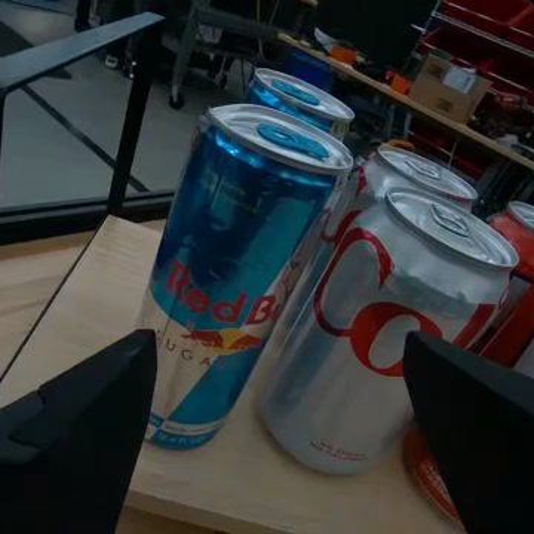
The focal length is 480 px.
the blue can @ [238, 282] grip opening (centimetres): 4.8
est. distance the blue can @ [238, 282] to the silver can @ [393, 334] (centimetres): 6.2
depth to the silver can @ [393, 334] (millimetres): 175
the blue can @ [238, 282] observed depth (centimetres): 16.0
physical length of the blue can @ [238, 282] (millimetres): 142
